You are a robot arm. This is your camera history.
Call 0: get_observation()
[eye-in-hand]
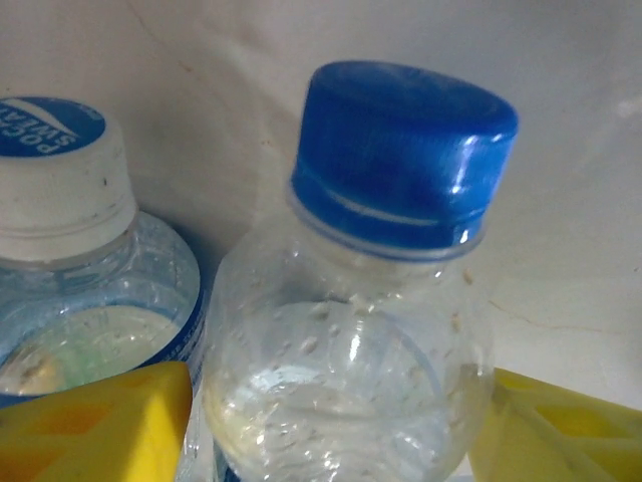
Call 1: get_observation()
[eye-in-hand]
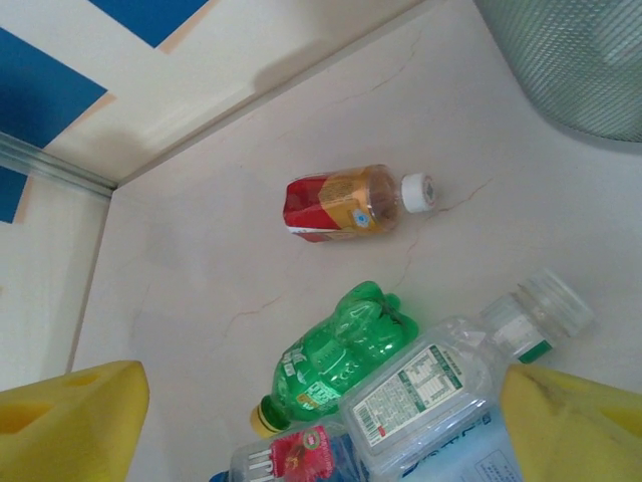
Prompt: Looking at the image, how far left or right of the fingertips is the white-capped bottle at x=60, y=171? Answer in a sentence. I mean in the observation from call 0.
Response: Measured sideways from the fingers, the position of the white-capped bottle at x=60, y=171 is 0.046 metres to the left.

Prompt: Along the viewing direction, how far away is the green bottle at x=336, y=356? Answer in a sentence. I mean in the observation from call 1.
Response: Measured from the camera, the green bottle at x=336, y=356 is 0.282 metres away.

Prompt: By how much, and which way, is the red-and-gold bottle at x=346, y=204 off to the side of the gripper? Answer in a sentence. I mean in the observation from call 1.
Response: The TCP must translate sideways to align with the red-and-gold bottle at x=346, y=204, by 0.019 metres to the right.

